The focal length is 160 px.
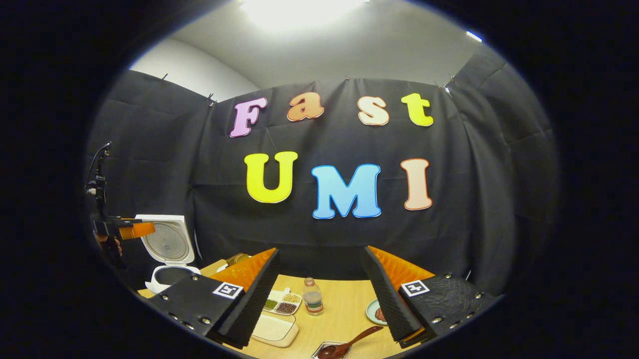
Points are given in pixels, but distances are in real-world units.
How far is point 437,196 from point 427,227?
0.187 m

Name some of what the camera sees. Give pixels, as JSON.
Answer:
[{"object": "brown wooden spoon", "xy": [349, 345]}]

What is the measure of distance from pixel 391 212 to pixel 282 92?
3.553 ft

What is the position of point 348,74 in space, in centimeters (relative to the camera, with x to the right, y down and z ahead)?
(40.3, -178.1, 181.8)

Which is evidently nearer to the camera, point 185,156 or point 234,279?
point 234,279

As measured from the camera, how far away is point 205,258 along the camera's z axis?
79.8 cm

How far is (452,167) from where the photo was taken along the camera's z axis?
66.3cm

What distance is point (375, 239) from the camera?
2.315ft

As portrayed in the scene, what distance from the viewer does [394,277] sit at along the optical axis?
0.268 feet

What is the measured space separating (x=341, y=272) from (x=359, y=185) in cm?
52.9

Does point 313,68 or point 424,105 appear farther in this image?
point 313,68

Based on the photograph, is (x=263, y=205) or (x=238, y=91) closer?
(x=263, y=205)

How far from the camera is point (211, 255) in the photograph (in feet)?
2.652

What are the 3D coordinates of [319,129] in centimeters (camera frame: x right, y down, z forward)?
(-1.0, -32.9, 84.1)

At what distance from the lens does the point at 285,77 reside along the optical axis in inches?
75.53

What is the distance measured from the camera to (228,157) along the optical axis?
0.884 metres

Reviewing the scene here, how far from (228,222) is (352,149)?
0.865 m

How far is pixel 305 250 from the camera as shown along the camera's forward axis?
0.761 meters
